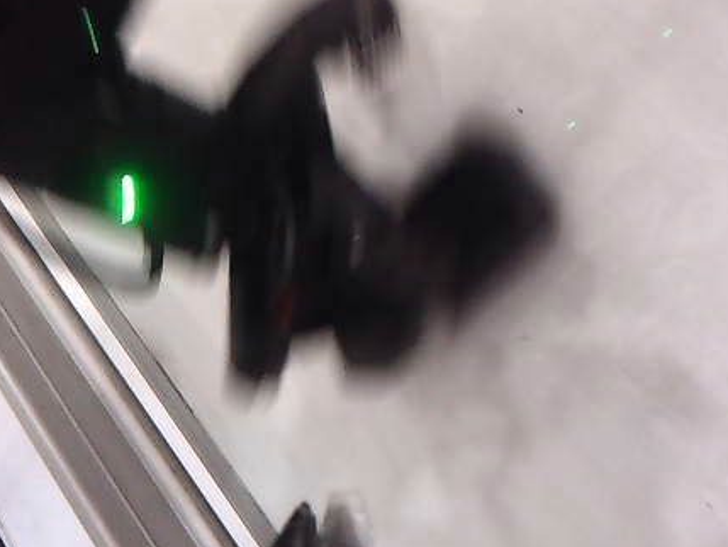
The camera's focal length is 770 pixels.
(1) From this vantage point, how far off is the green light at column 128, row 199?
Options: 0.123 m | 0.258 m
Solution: 0.258 m
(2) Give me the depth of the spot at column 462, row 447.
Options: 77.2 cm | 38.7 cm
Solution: 38.7 cm
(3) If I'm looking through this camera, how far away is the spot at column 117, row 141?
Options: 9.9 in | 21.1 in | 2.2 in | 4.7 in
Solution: 9.9 in
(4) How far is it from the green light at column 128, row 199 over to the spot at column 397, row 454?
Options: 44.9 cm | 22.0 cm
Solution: 22.0 cm
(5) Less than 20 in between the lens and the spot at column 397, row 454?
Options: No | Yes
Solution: Yes
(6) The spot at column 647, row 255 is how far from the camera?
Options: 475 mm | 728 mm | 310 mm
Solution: 310 mm
